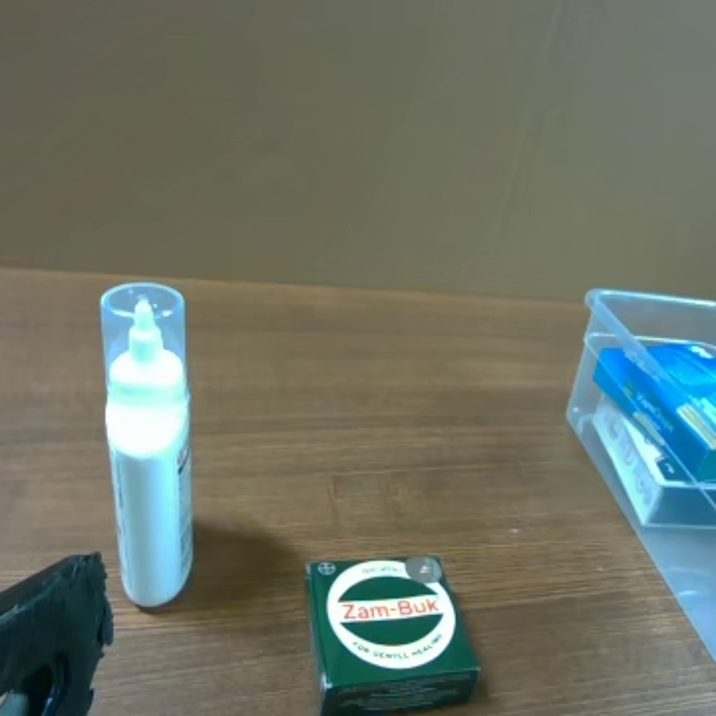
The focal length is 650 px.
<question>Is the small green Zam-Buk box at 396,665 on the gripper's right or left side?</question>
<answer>Left.</answer>
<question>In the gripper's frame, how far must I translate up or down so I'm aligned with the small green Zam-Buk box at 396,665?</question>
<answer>5.9 inches down.</answer>
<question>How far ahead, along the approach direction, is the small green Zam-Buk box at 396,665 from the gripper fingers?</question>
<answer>About 4.2 inches.</answer>
